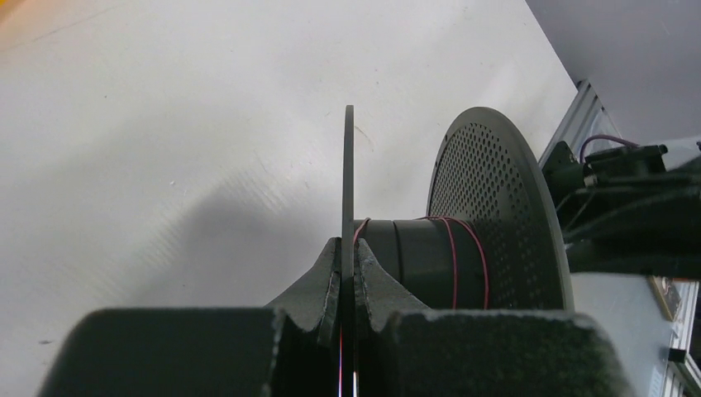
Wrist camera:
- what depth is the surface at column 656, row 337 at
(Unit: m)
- Depth: 0.688 meters.
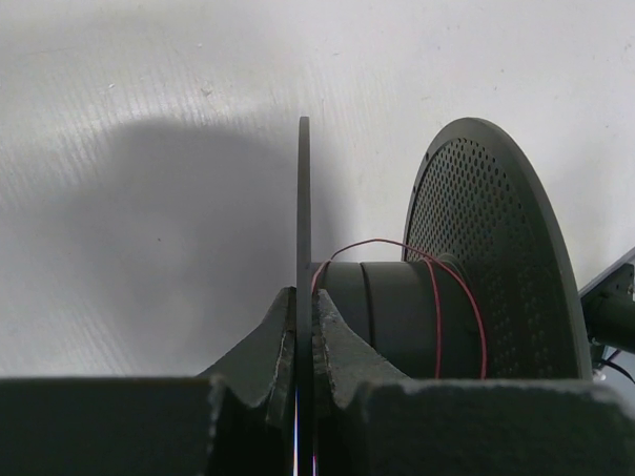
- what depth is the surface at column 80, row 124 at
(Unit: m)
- Depth: 0.213 meters.
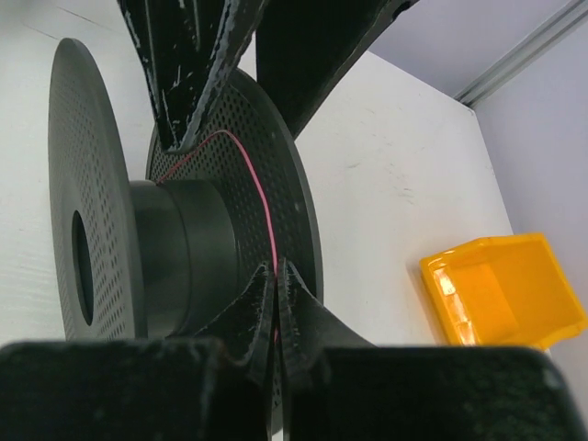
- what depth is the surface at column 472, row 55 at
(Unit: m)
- Depth: 0.716 meters.
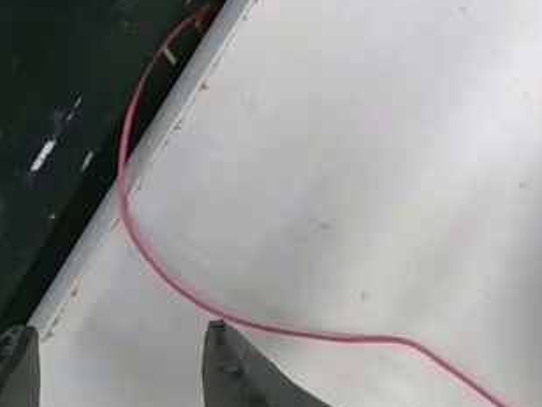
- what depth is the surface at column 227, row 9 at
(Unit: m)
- Depth: 0.166 meters.
